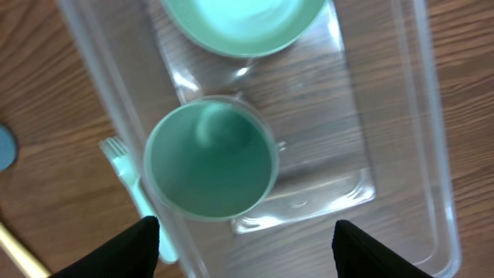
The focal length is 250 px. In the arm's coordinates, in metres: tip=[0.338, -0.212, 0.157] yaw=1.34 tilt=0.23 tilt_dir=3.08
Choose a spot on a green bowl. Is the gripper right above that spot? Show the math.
Green bowl: pixel (241, 28)
Where the gripper would land: (253, 135)
Error right in the image ≈ -0.011 m
Error up in the image ≈ 0.097 m
Image right, in the arm's axes = (cos(yaw), sin(yaw)) = (cos(1.34), sin(1.34)) = (0.229, 0.973)
Image up, in the arm's axes = (-sin(yaw), cos(yaw)) = (-0.973, 0.229)
Move = error right · image right + error up · image up = -0.011 · (0.229, 0.973) + 0.097 · (-0.973, 0.229) = (-0.097, 0.012) m
Goal = tip + move = (0.338, -0.212) + (-0.097, 0.012) = (0.241, -0.200) m
Length of the move = √((-0.097)² + 0.012²) = 0.098 m
Lined up (within 0.02 m)? 0.098 ≥ 0.02, so no
